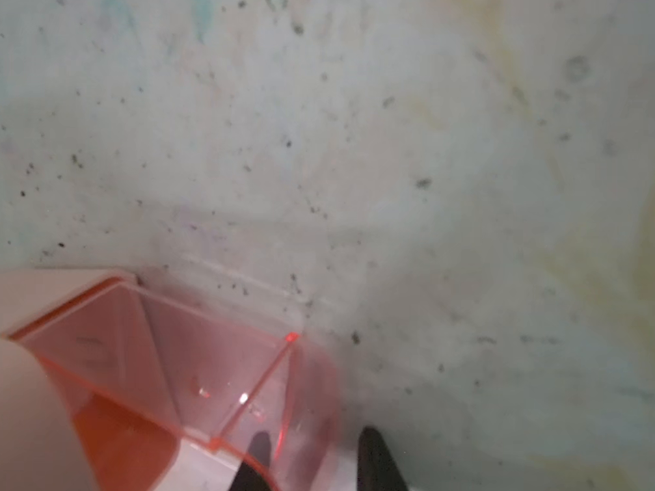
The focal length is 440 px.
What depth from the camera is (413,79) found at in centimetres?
6.8

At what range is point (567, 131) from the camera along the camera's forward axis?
6.3 cm

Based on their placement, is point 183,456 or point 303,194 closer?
point 303,194

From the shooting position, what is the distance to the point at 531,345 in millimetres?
77

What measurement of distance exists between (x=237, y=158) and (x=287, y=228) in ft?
0.054

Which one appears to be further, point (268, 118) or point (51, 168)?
point (51, 168)

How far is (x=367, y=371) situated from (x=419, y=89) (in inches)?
2.11

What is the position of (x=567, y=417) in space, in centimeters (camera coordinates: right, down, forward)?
(4.1, 2.7, 8.0)

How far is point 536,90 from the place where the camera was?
0.204 feet

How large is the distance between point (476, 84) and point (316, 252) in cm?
4.0

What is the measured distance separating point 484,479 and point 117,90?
0.107 m

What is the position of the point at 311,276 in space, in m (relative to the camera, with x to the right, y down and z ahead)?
(-0.003, 0.005, 0.089)

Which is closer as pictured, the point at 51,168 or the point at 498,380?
the point at 498,380

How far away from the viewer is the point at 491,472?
9.0cm

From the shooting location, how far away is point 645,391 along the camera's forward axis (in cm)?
7.3

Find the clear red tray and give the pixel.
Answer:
(205, 359)

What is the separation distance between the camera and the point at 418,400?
0.298ft

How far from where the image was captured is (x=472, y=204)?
0.236 feet
